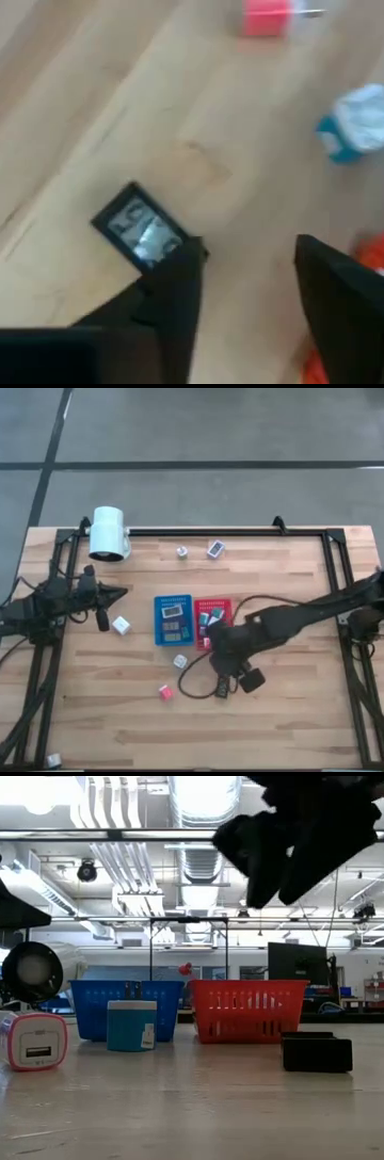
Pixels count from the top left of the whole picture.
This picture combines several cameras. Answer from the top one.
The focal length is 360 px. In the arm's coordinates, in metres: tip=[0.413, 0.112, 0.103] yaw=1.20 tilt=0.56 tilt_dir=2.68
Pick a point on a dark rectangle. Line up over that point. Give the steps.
Dark rectangle: at (140, 232)
Spot straight below the gripper: (229, 259)
Offset right in the image ≈ -0.052 m
Offset up in the image ≈ 0.014 m
Image right, in the arm's axes = (cos(yaw), sin(yaw)) = (cos(1.20), sin(1.20)) = (0.362, 0.932)
Image up, in the arm's axes = (-sin(yaw), cos(yaw)) = (-0.932, 0.362)
Move = offset right * image right + offset up * image up = -0.052 * (0.362, 0.932) + 0.014 * (-0.932, 0.362) = (-0.032, -0.043) m
Target = tip + move = (0.413, 0.112) + (-0.032, -0.043) = (0.381, 0.069) m
Length of the move = sqrt((-0.032)^2 + (-0.043)^2) = 0.054 m
Lined up already (within 0.02 m)? 0.054 >= 0.02, so no
